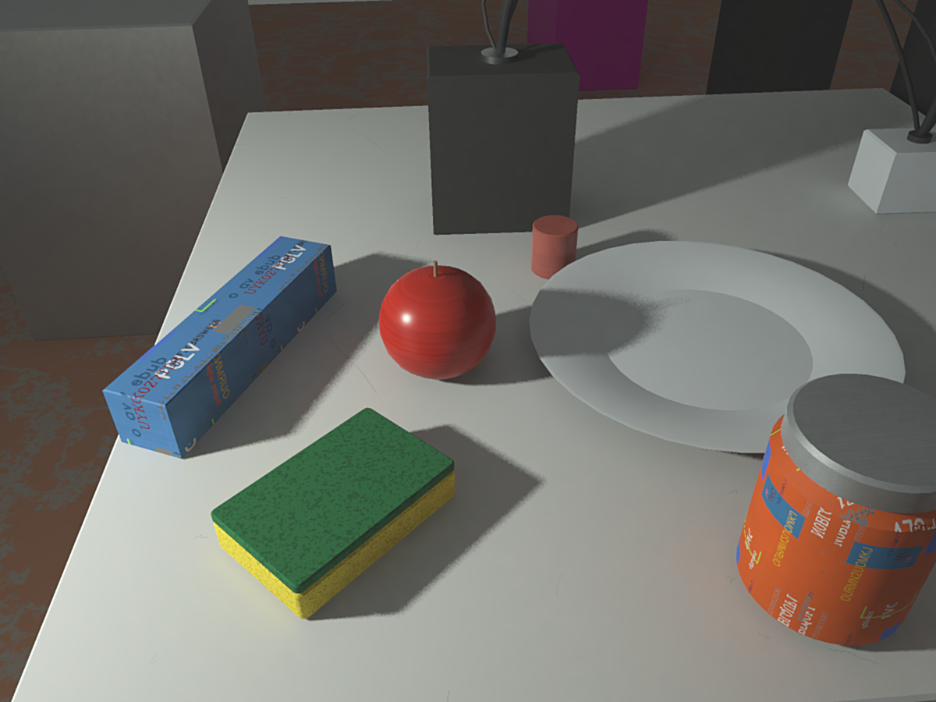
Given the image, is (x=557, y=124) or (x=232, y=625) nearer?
(x=232, y=625)

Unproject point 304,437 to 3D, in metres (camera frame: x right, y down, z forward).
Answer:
(-0.097, 0.051, 0.467)

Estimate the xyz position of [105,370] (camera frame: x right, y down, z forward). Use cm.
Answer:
(-80.8, 4.3, 175.4)

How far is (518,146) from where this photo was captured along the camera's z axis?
24.46 inches

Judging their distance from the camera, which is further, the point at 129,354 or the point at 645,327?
the point at 129,354

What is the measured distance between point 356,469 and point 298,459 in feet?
0.108

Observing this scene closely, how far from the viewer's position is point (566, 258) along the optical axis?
0.597 meters

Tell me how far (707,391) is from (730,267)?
0.147 metres

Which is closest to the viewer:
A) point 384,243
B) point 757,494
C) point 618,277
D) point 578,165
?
point 757,494

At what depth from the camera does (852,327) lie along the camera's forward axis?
1.737 feet

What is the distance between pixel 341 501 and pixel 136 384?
0.146 meters

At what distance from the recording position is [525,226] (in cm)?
66.4

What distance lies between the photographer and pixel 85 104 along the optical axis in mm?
1532

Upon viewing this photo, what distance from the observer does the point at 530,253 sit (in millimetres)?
640

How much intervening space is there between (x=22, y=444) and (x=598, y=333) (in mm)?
1426

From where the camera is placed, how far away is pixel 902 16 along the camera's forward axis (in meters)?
4.090

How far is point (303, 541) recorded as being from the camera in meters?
0.371
